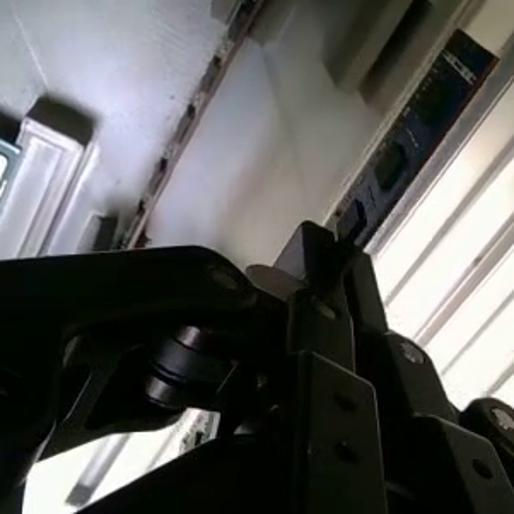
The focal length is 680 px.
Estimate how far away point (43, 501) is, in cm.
28.7
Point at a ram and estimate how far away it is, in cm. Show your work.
Location: (419, 123)
Endpoints: (341, 237), (477, 44)
Size in pixels = √((477 - 341)² + (237 - 44)²) = 236 px
Actual size ≈ 4.9 cm
Depth = focal length · actual size / size in pixels = 680 · 4.9 / 236 = 14.1 cm
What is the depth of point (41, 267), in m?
0.09
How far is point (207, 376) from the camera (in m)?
0.11
